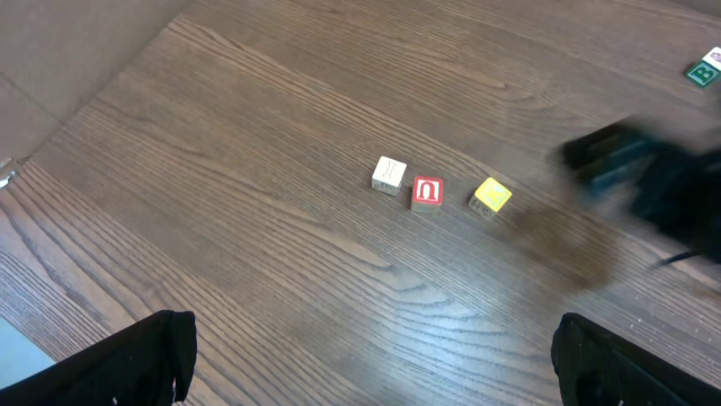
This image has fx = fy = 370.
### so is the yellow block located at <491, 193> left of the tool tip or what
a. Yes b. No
b

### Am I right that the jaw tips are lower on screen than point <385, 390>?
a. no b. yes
a

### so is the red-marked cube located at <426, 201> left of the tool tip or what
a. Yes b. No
b

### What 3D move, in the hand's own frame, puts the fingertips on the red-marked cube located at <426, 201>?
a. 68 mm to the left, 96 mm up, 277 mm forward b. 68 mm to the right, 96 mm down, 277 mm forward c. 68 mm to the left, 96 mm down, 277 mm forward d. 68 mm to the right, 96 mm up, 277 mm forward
b

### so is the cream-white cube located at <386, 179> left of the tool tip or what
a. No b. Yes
a

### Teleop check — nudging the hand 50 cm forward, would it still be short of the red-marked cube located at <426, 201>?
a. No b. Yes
a

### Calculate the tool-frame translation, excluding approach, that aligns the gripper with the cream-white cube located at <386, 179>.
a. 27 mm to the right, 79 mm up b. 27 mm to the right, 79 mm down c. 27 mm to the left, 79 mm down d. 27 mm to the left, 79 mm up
b

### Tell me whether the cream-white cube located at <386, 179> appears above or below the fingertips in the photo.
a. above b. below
a

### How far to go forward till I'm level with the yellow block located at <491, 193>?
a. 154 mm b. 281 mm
b

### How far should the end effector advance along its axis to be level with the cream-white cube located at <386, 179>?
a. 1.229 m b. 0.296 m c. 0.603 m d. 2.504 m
b

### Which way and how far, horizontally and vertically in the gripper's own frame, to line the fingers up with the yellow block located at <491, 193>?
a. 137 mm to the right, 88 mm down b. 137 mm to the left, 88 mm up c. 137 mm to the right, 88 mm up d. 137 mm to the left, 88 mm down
a

